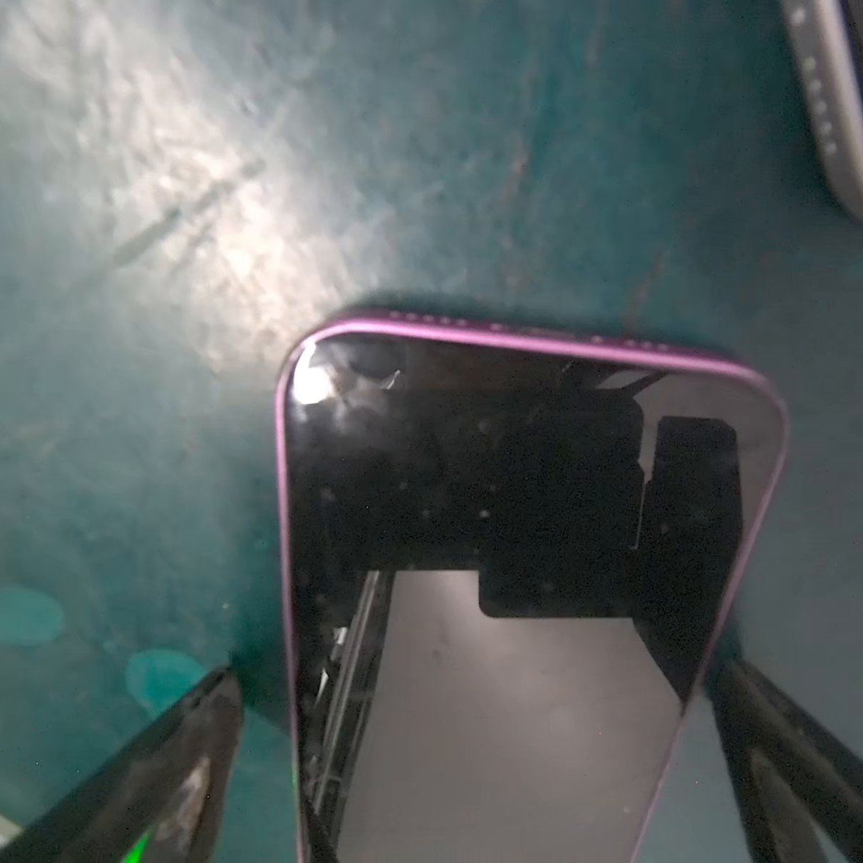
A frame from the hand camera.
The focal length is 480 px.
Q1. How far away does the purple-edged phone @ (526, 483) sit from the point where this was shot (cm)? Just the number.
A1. 7.8

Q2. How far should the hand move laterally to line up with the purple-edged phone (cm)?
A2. right 0.9

